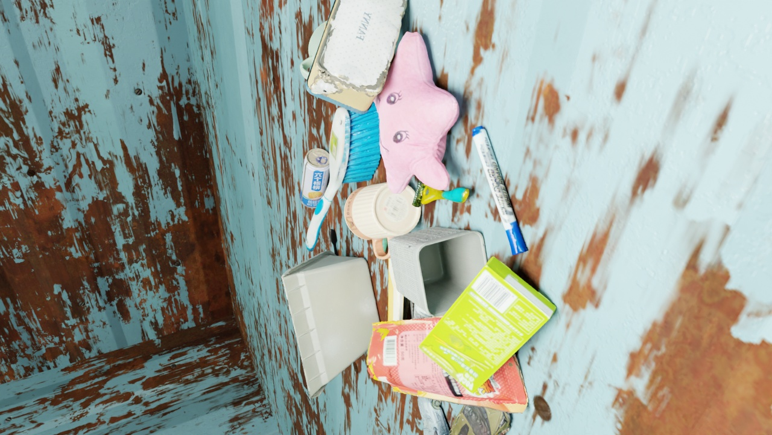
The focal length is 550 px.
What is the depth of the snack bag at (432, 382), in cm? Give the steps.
Edges: (366, 355), (524, 384)
Actual span ~ 20.7 cm
Span in the image = sqrt((524 - 366)**2 + (384 - 355)**2) = 161 px
Distance = focal length * actual span / span in the image = 550 * 20.7 / 161 = 70.7 cm
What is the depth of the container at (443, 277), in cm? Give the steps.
Edges: (390, 260), (487, 260)
Actual span ~ 12.4 cm
Span in the image = 487 - 390 = 97 px
Distance = focal length * actual span / span in the image = 550 * 12.4 / 97 = 70.3 cm
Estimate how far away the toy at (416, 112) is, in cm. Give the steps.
Edges: (413, 32), (424, 184)
Actual span ~ 18.5 cm
Span in the image = sqrt((424 - 413)**2 + (184 - 32)**2) = 152 px
Distance = focal length * actual span / span in the image = 550 * 18.5 / 152 = 66.9 cm
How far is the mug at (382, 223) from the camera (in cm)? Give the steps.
Edges: (358, 237), (409, 186)
Actual span ~ 10.7 cm
Span in the image = sqrt((409 - 358)**2 + (237 - 186)**2) = 72 px
Distance = focal length * actual span / span in the image = 550 * 10.7 / 72 = 81.7 cm
